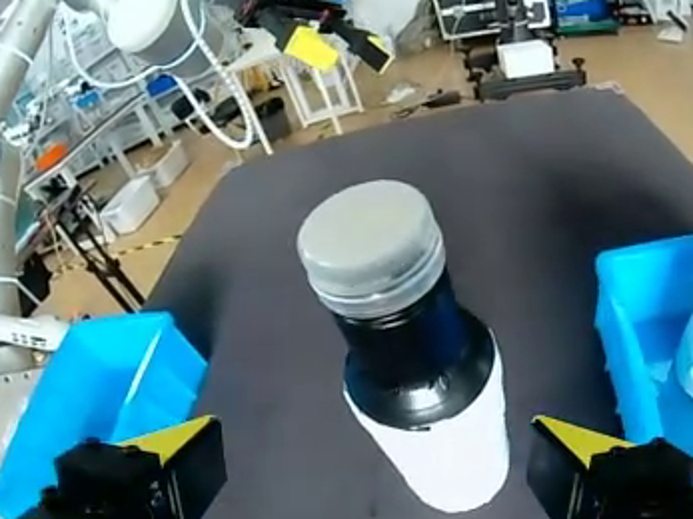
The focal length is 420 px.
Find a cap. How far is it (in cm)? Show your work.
Location: (370, 244)
Opposite edges: (309, 276), (436, 223)
Size in pixels = √((436 - 309)² + (276 - 223)²) = 138 px
Real size ≈ 3.7 cm
Depth = focal length × real size / size in pixels = 420 × 3.7 / 138 = 11.3 cm
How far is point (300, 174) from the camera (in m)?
0.59
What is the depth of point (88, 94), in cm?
238.5
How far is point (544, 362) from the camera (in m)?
0.29
